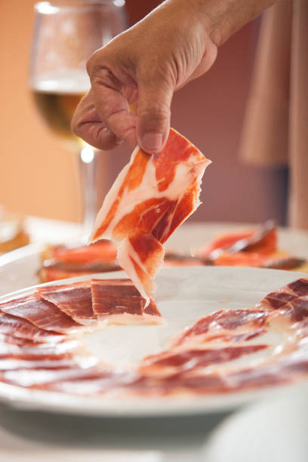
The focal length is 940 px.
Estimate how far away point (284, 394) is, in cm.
39.1
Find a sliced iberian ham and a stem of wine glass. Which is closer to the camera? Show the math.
Sliced iberian ham: at (151, 206), depth ≈ 52.8 cm
Stem of wine glass: at (88, 187), depth ≈ 82.5 cm
Depths: 52.8 < 82.5
Answer: sliced iberian ham
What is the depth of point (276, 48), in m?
1.04
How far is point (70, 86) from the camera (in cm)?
76.9
